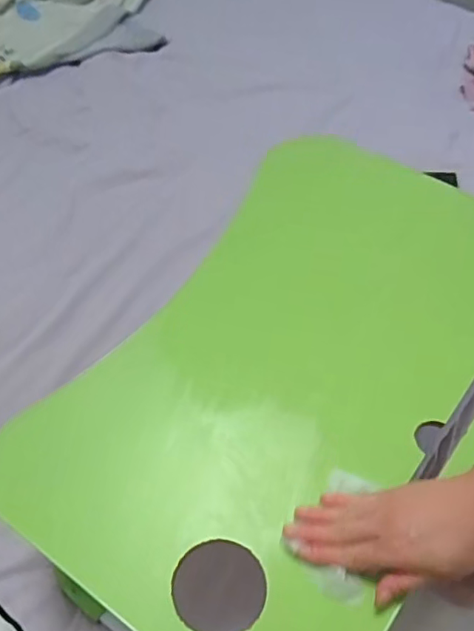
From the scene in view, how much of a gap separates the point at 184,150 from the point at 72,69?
296 mm

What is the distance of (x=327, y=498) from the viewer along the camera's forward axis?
1.557ft

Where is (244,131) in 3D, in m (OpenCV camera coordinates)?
(0.013, -0.345, 1.155)

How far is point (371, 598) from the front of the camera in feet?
1.400

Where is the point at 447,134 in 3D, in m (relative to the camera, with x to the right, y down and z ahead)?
(0.390, -0.324, 1.112)

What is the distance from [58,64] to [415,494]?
1.130 metres

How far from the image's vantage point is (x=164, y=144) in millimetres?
1117

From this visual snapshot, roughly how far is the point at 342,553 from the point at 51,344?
0.608 meters

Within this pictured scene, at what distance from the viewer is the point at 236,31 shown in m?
1.236

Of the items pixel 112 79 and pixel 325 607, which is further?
pixel 112 79

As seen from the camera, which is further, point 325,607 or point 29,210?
point 29,210

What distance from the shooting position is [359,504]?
1.494ft

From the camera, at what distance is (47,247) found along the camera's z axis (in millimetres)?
939

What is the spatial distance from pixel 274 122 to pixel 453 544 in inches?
36.84

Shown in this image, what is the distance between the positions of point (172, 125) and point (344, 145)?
1.785 ft

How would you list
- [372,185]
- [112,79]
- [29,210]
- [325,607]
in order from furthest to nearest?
[112,79] > [29,210] > [372,185] > [325,607]

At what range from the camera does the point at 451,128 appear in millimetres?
1109

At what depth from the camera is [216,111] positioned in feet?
3.781

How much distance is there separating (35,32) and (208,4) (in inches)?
13.96

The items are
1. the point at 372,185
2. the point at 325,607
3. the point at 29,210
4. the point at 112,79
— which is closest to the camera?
the point at 325,607

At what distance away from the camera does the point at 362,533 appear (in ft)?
1.408

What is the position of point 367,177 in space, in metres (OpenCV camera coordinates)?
(0.149, -0.151, 0.675)
